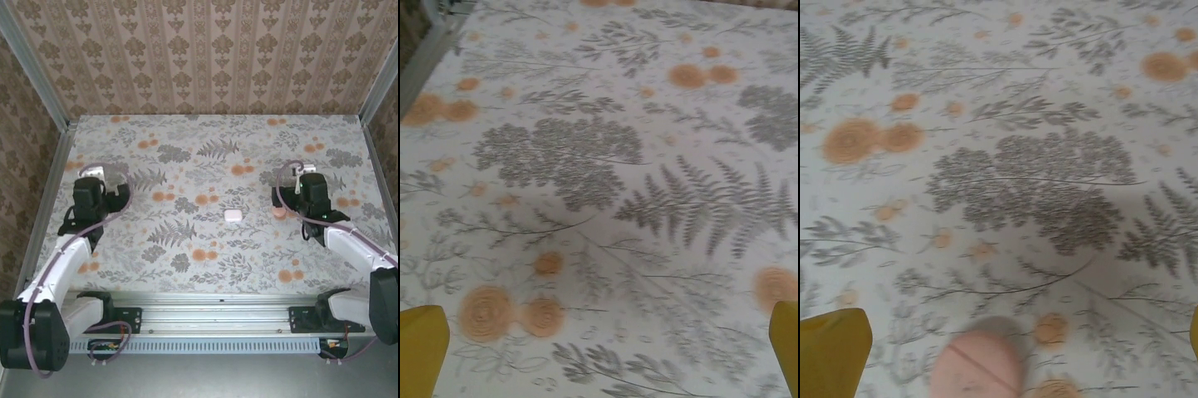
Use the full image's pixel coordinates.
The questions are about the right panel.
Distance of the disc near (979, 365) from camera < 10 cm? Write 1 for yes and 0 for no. 0
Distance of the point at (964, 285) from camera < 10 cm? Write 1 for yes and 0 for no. 0
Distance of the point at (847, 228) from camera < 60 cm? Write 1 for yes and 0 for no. 1
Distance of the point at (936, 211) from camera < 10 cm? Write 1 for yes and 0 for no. 0
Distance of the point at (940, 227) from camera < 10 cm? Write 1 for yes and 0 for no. 0
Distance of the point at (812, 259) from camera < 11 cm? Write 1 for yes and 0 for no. 0
